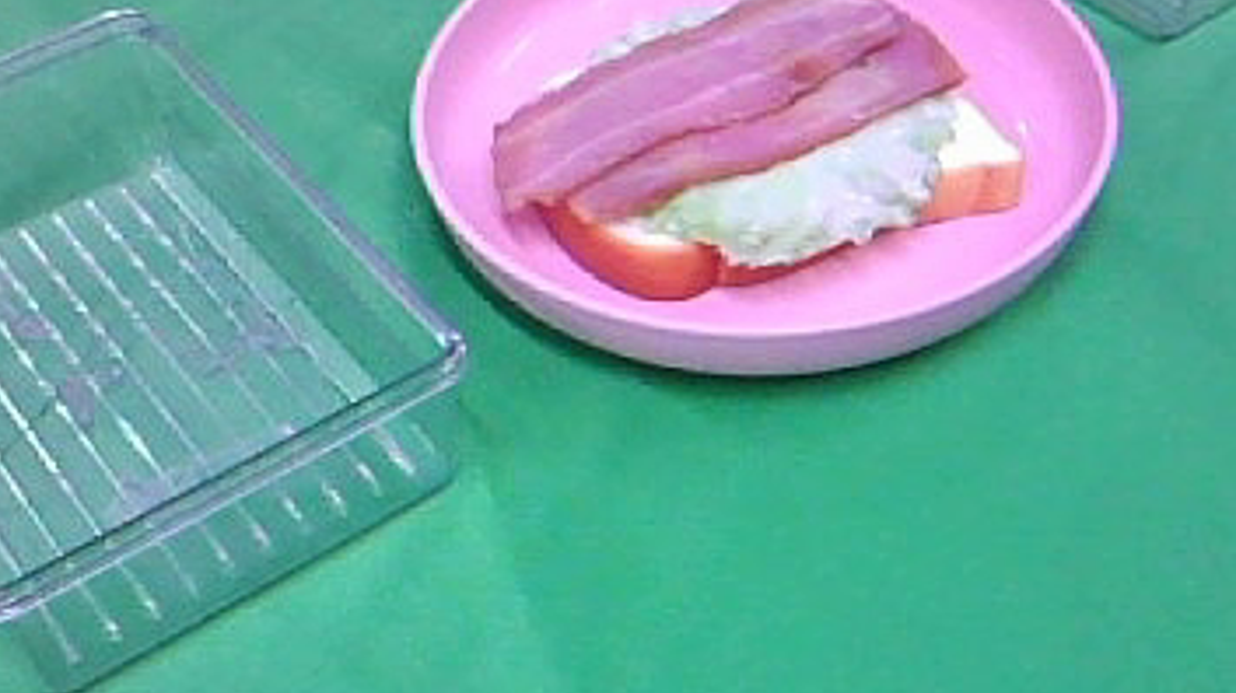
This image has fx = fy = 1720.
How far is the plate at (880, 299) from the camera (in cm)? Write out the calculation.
Physical size ~ 20.8 cm
Opposite edges: (414, 133), (1115, 133)
Size in the image = 1115 - 414 = 701 px
Distance from the camera = focal length * physical size / size in the image = 1720 * 20.8 / 701 = 51.0 cm
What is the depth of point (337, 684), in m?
0.427
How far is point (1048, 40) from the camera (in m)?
0.544
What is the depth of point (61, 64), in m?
0.524
